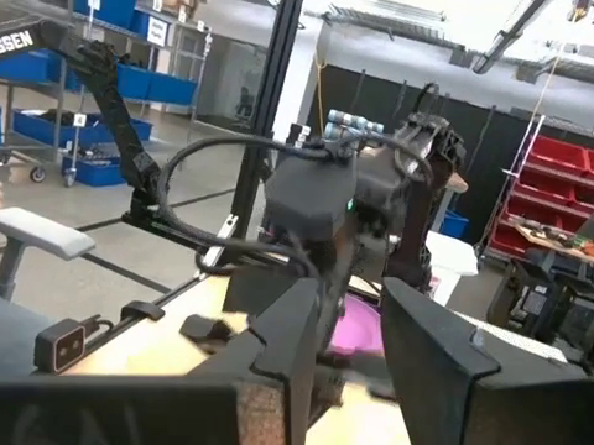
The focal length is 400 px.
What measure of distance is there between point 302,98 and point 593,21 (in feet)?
9.232

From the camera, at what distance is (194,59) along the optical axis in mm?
3993

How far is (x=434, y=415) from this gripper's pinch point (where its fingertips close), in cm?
4.4

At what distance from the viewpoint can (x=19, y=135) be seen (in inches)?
122.31

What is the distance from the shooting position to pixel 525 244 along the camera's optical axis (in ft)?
10.925

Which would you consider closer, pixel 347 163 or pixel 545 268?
pixel 347 163

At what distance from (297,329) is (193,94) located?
4279 millimetres

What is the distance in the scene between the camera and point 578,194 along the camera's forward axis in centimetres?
333.2

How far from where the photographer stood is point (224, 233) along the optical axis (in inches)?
30.19

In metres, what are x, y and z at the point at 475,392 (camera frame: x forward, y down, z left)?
(0.056, 0.024, -0.026)

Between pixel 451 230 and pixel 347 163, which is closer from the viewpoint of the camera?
pixel 347 163

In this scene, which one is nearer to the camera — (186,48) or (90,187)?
(90,187)

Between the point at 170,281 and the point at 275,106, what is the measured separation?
1755mm

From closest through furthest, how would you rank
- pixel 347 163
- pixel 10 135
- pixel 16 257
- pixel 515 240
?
pixel 347 163, pixel 16 257, pixel 10 135, pixel 515 240

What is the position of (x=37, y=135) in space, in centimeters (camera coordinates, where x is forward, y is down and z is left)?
(307.7, -66.6, 198.1)

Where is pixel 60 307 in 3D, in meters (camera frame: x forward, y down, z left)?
(1.792, 0.379, 1.056)

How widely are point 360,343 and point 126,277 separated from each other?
1.836m

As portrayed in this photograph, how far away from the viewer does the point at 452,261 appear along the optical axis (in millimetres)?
2148

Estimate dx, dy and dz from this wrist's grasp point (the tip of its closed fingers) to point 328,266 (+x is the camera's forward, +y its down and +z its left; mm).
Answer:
(172, 12, -9)

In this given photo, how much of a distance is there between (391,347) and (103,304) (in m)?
2.057

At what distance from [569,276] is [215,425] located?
315.8 centimetres

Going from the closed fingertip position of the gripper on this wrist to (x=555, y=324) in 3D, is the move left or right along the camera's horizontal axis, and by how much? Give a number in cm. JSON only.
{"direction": "right", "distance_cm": 156.0}

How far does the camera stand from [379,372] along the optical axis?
0.910 ft

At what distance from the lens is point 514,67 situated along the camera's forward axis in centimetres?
398.5

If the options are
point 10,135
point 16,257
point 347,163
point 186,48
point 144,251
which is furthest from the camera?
point 186,48

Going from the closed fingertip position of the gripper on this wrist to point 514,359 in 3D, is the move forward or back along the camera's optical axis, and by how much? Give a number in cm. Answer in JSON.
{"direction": "back", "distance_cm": 4.7}

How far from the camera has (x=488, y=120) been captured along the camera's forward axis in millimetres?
3500
